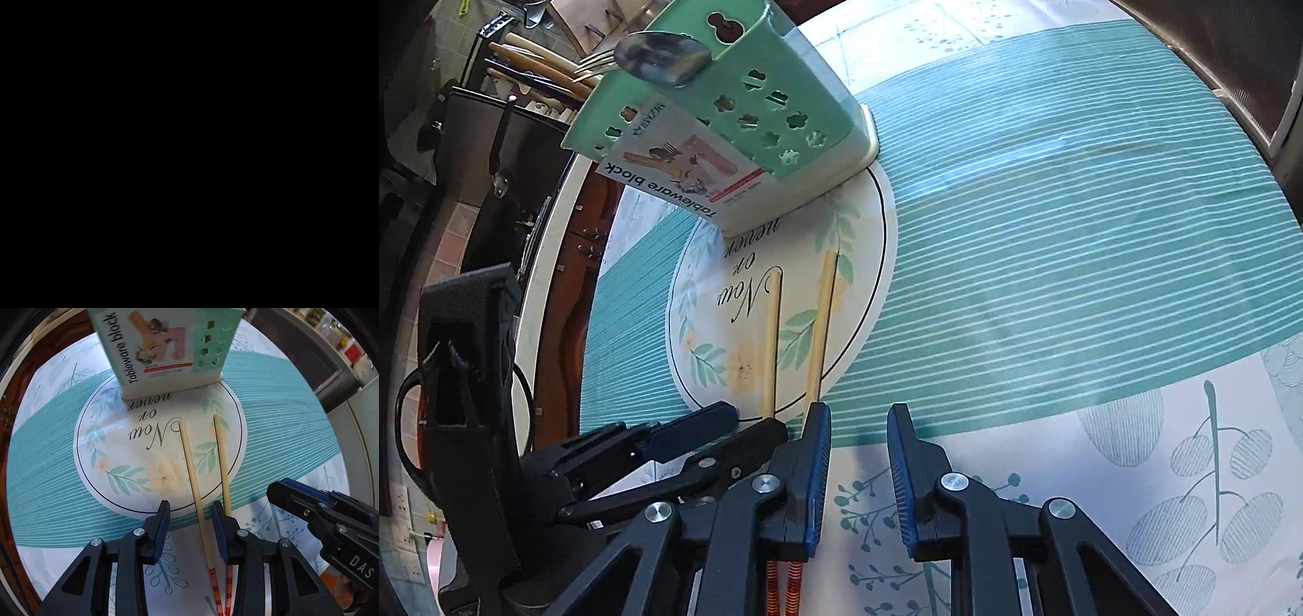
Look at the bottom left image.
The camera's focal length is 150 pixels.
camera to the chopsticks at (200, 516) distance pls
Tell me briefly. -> The chopsticks at (200, 516) has a depth from the camera of 13.4 cm.
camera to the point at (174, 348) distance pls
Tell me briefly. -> The point at (174, 348) has a depth from the camera of 9.9 cm.
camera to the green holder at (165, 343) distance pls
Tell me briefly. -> The green holder at (165, 343) has a depth from the camera of 9.2 cm.
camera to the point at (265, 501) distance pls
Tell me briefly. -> The point at (265, 501) has a depth from the camera of 14.3 cm.
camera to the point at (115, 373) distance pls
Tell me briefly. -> The point at (115, 373) has a depth from the camera of 11.6 cm.
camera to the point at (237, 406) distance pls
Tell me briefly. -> The point at (237, 406) has a depth from the camera of 16.4 cm.
